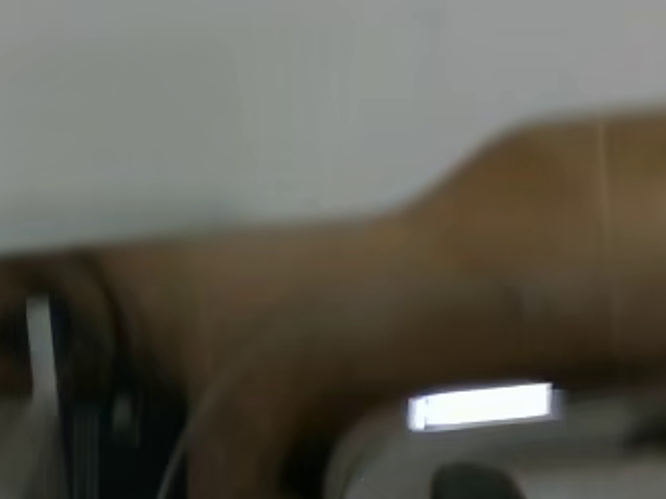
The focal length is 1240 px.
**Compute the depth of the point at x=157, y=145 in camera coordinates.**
404 mm

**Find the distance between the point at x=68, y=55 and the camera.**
399 mm

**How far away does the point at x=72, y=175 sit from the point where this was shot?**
401 mm

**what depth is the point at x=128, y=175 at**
404 mm

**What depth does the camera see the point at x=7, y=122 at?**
397 mm

